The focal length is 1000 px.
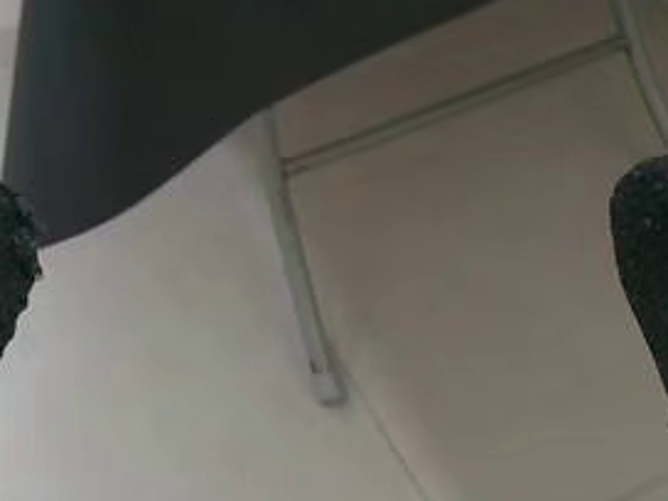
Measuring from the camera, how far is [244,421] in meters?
0.939

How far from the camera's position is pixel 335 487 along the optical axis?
908 mm

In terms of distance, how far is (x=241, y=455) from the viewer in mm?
920

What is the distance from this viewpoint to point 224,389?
0.957m

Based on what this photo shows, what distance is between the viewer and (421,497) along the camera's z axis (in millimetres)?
910

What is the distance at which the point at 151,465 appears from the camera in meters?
0.908

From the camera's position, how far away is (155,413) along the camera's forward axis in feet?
3.073

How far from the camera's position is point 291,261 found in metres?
0.915

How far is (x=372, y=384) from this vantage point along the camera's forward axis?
96.9 cm
